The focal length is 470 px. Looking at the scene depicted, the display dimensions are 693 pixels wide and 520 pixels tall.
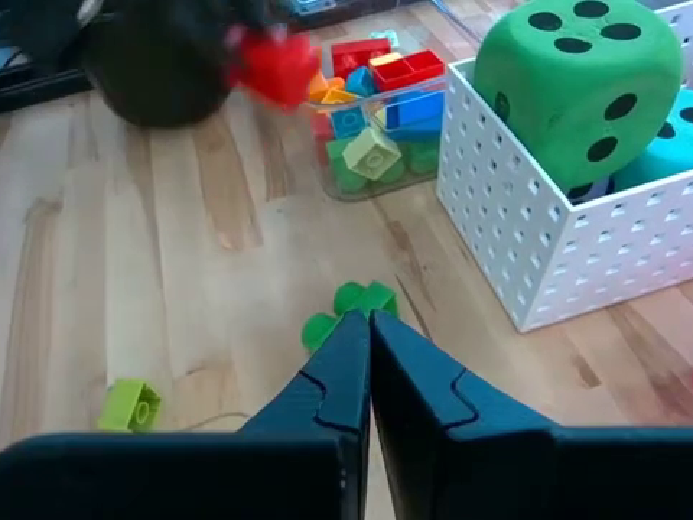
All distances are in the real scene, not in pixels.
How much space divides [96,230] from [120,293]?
0.08m

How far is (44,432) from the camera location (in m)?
0.31

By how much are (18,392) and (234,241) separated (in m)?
0.19

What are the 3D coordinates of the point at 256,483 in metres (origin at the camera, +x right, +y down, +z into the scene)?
(-0.007, 0.017, 0.036)

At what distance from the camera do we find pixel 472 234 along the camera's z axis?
13.76 inches

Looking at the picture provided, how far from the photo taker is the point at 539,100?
0.769ft

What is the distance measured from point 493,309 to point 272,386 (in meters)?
0.16

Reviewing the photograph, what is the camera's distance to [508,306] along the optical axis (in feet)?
1.07

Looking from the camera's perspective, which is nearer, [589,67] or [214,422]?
[589,67]

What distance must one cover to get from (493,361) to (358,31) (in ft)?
1.50

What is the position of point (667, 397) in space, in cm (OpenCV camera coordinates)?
(19.4, 8.3, 28.8)

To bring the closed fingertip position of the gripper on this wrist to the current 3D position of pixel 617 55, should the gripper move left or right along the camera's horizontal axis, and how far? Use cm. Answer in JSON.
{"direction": "right", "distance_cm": 12.1}

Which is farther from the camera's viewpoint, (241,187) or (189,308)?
(241,187)

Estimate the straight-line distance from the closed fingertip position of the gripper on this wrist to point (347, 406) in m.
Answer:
0.05

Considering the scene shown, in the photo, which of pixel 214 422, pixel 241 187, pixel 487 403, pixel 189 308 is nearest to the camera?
pixel 487 403

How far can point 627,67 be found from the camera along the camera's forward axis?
222mm

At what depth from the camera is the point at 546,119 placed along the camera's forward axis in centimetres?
23.6

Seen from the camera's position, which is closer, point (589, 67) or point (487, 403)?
point (487, 403)

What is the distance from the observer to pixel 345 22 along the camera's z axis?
1.978 ft

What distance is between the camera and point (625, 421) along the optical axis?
0.924ft

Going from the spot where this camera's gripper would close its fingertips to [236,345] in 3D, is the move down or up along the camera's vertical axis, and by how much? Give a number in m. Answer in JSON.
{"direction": "down", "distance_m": 0.044}

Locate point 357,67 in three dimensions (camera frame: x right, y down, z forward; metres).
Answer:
(0.011, -0.195, 0.475)

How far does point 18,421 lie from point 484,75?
0.38 m

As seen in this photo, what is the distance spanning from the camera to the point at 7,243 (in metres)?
0.42

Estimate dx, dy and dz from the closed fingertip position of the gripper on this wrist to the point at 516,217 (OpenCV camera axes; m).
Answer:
(0.092, -0.043, 0.168)

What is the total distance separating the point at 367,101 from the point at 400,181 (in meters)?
0.08

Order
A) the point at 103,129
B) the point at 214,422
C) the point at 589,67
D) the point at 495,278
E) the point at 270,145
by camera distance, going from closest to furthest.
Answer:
the point at 589,67, the point at 214,422, the point at 495,278, the point at 270,145, the point at 103,129
